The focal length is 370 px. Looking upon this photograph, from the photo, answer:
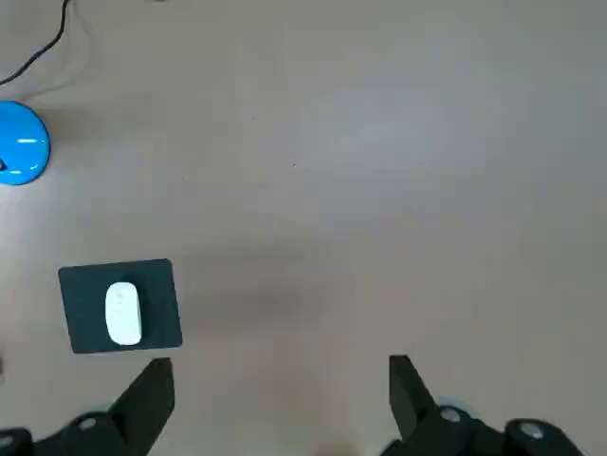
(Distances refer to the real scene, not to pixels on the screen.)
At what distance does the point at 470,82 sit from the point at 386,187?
0.216 m

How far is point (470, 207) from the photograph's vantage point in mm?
621

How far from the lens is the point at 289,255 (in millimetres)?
642

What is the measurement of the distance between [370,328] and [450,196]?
0.268 m

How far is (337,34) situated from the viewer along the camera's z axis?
1.938 feet

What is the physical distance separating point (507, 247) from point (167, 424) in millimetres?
703

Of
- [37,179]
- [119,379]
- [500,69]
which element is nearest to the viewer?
[500,69]

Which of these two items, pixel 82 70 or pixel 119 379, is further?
pixel 119 379

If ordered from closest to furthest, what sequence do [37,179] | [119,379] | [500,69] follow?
[500,69]
[37,179]
[119,379]

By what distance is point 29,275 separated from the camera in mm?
663

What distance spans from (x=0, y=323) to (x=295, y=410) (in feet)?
1.873

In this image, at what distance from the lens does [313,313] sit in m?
0.656

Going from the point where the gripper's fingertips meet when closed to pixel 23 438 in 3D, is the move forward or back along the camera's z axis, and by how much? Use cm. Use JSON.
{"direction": "back", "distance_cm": 6.2}

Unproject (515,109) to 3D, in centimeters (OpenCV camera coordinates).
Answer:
(34.5, -19.6, 59.7)

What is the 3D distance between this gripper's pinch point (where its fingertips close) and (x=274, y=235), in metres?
0.487

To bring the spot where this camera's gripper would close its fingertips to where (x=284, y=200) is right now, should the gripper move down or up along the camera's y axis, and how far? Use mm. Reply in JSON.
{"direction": "up", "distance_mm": 104}

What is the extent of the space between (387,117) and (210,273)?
15.93 inches

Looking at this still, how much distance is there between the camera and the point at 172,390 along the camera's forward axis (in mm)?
147

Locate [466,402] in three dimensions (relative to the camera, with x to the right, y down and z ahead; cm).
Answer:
(29.7, 31.7, 67.0)

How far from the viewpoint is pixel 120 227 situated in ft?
2.116

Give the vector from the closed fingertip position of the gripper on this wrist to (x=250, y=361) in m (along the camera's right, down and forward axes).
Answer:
(-0.090, 0.187, 0.516)

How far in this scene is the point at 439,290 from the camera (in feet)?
2.108

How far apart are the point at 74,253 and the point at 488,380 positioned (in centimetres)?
78.3

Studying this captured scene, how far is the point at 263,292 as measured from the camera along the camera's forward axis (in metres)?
0.653

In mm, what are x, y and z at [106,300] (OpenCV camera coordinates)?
(-347, 124, 640)

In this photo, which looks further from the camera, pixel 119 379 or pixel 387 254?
pixel 119 379
